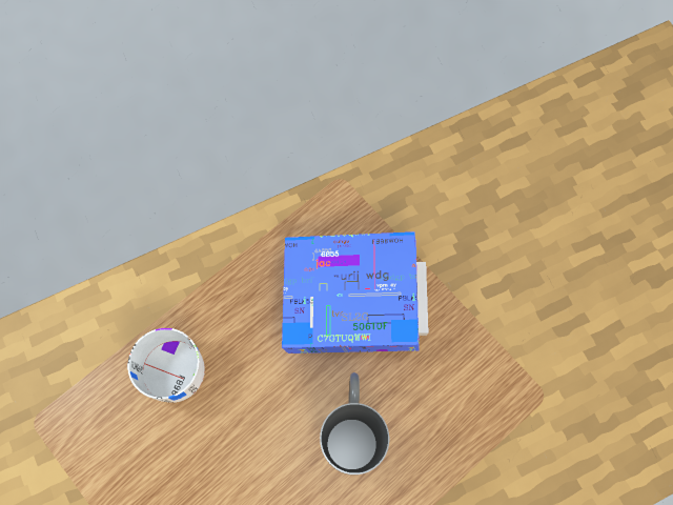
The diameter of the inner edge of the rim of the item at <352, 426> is 0.068 m.
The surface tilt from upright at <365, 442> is 90°.
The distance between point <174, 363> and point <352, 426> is 0.221 m.
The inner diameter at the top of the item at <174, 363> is 0.075 m.
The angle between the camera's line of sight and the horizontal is 72°.
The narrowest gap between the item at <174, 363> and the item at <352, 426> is 0.150 m.
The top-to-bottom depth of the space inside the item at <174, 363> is 0.054 m.
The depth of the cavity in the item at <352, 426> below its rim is 0.093 m.
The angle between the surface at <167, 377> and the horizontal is 0°.
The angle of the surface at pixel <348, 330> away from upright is 81°.
